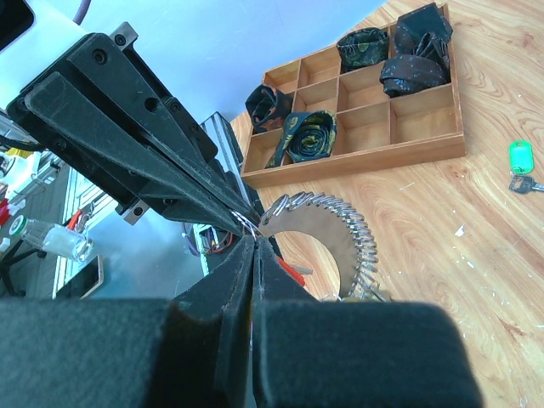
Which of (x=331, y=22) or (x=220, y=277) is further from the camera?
(x=331, y=22)

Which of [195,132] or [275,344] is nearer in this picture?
[275,344]

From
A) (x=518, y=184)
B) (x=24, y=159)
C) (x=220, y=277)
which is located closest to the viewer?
(x=220, y=277)

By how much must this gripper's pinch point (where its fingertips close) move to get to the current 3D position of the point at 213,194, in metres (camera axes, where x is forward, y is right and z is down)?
(0.018, -0.022, -0.023)

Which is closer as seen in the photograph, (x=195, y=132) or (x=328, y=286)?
(x=195, y=132)

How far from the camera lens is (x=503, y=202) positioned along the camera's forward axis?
389 mm

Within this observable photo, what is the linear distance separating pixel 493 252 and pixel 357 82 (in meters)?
0.342

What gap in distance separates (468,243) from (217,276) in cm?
38.7

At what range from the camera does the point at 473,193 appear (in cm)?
41.2

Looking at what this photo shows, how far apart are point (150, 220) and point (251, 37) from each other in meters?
0.458

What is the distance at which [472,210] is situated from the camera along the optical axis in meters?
0.404

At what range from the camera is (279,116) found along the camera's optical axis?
577 millimetres

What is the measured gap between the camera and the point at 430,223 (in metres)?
0.424

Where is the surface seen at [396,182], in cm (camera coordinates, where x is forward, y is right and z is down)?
(47.4, 18.3, -2.8)

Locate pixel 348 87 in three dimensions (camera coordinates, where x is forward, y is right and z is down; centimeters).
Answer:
(57.5, 13.9, -20.0)

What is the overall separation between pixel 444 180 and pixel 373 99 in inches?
7.75

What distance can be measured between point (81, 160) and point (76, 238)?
29.10 inches

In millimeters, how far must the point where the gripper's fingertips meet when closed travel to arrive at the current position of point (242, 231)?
18

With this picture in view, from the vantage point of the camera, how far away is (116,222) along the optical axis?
82.2 cm

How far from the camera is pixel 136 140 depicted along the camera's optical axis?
171 mm

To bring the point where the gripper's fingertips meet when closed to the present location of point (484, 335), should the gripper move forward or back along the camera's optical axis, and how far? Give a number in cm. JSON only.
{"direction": "forward", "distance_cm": 19.3}

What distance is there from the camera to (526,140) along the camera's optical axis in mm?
406

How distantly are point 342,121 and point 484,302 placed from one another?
32.3 centimetres

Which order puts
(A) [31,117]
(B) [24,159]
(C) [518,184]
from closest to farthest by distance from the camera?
(A) [31,117]
(C) [518,184]
(B) [24,159]

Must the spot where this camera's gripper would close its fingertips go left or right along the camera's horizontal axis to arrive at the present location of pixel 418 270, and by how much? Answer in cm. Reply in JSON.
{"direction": "right", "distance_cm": 19.0}

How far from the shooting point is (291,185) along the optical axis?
57.6 cm

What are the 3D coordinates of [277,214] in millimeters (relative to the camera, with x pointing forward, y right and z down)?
(169, 4, 6)
